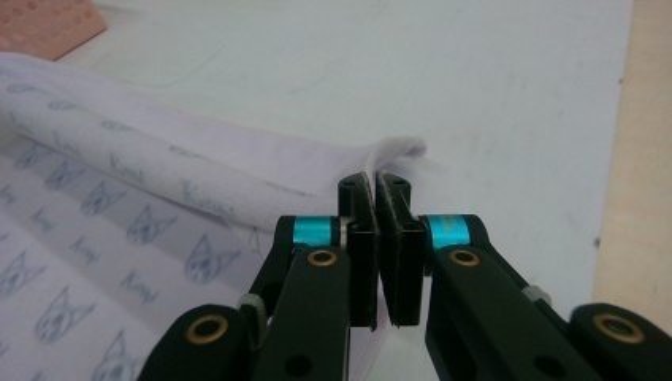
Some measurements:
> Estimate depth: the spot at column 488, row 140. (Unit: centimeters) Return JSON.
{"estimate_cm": 20.6}
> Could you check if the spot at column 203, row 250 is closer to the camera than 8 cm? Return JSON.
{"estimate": false}
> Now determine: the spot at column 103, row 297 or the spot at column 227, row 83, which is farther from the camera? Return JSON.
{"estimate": "spot at column 227, row 83"}
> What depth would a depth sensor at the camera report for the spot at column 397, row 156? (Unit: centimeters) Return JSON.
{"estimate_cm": 20.8}
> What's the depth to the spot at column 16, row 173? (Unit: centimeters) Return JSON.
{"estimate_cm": 26.4}
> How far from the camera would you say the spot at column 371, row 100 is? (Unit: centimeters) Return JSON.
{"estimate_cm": 24.8}
